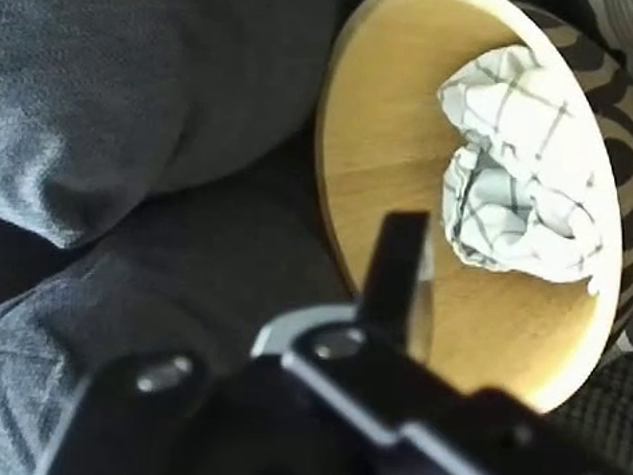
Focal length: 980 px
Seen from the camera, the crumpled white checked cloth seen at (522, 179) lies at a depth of 712mm.
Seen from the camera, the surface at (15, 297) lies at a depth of 695mm.
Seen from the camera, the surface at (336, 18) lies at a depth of 712mm.
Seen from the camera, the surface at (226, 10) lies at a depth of 629mm.
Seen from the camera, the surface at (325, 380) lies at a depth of 112mm.
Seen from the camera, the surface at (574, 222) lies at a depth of 664mm.
